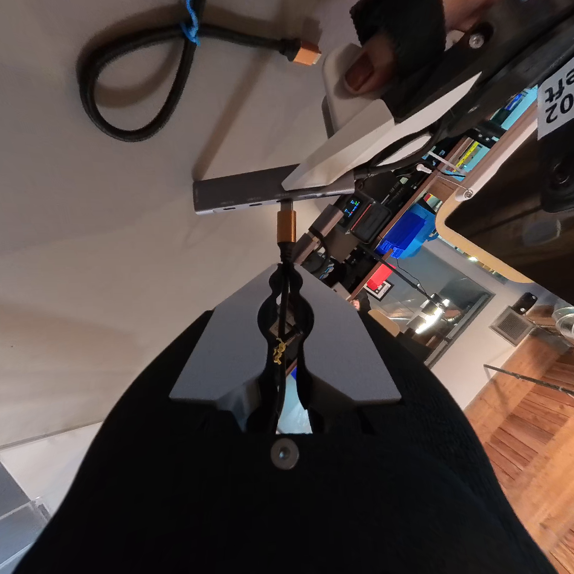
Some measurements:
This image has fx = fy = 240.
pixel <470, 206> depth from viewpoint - 16.2 in
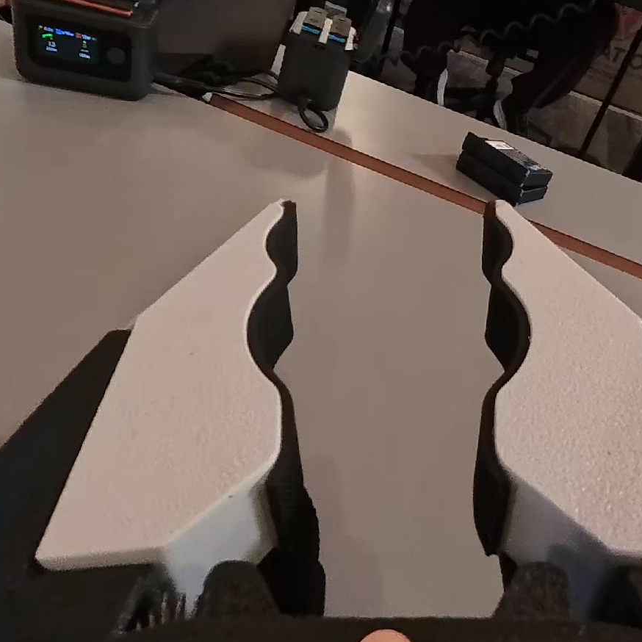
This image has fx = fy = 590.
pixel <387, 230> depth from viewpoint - 12.8 in
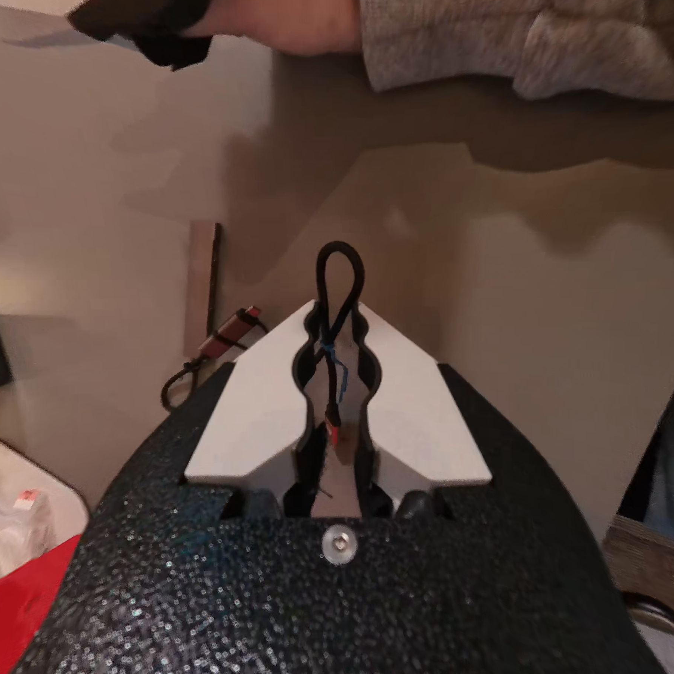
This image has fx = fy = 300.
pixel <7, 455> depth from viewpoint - 12.8 in
